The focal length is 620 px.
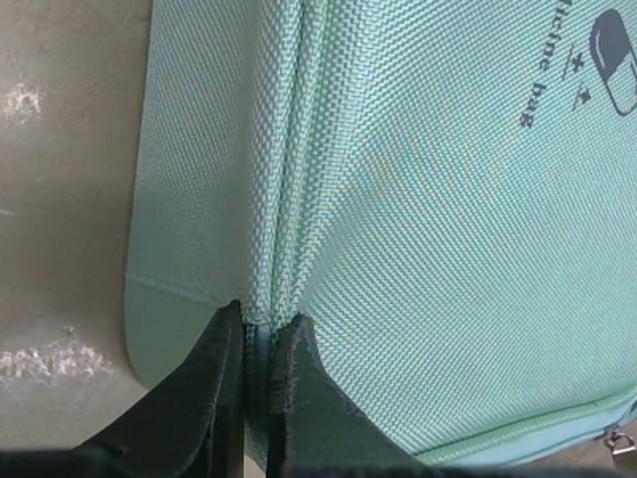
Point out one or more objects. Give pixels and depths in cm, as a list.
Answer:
- pill logo (615,62): 20.8 cm

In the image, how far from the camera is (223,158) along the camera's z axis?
14.7 centimetres

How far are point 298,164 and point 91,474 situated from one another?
0.343ft

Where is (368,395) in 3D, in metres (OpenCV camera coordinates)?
(0.013, 0.040, 0.162)

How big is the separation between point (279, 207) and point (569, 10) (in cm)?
11.7

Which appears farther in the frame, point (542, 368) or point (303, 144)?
point (542, 368)

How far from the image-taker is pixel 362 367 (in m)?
0.16

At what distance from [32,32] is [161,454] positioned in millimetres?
153

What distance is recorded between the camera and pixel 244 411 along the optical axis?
86 mm

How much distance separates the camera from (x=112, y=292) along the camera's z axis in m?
0.20

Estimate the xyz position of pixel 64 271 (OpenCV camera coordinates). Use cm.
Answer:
(-7.9, 1.0, 19.1)

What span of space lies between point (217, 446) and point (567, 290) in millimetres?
172

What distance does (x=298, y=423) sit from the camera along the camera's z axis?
82 mm

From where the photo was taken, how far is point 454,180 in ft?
0.55

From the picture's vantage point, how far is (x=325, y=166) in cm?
13.7

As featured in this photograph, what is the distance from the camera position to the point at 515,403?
0.683 feet

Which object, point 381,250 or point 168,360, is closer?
point 381,250

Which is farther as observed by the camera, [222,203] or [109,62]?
[109,62]
